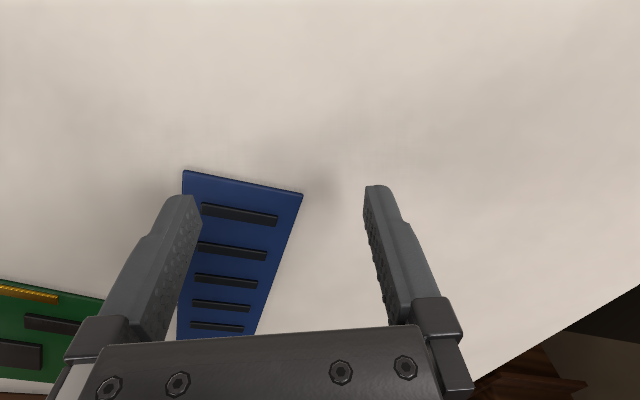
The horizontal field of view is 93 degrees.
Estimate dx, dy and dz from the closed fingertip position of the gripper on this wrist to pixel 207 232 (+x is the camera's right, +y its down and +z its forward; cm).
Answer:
(-4.7, 1.6, 4.2)

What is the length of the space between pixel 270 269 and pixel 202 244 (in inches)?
1.79

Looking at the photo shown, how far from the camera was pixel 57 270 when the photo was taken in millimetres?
189

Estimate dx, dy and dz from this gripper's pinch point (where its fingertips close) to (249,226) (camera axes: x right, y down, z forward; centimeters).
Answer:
(-2.3, 1.3, 4.1)

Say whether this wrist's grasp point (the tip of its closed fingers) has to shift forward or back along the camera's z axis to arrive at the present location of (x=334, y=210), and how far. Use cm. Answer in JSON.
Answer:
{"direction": "forward", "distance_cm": 4.1}

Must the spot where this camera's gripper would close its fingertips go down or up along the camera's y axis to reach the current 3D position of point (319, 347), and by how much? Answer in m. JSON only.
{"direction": "down", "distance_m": 0.029}

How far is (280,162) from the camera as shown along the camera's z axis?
0.148 metres

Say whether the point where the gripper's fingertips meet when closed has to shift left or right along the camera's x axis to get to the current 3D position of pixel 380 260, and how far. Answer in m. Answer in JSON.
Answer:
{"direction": "right", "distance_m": 0.036}

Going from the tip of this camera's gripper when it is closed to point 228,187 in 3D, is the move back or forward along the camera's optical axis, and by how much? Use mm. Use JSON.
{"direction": "forward", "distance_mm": 23}

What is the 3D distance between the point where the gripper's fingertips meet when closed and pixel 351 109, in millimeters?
51

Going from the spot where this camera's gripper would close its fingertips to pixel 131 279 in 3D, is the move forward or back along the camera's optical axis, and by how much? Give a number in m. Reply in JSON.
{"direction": "back", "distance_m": 0.040}

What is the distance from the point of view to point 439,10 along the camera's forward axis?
0.111m

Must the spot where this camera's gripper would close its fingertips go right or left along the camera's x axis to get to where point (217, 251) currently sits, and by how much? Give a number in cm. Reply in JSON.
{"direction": "left", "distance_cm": 4.3}

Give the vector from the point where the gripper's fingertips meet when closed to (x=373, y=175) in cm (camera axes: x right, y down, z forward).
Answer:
(4.3, -1.5, 2.7)

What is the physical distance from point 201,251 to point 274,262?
43 mm

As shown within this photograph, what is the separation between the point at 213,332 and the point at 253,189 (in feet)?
0.491

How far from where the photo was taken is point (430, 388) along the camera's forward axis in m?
0.058

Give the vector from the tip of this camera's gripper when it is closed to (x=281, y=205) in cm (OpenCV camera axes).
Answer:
(-0.4, 0.1, 3.3)

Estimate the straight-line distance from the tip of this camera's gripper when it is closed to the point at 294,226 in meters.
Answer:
0.049

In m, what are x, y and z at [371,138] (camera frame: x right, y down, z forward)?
(0.024, -0.029, 0.143)
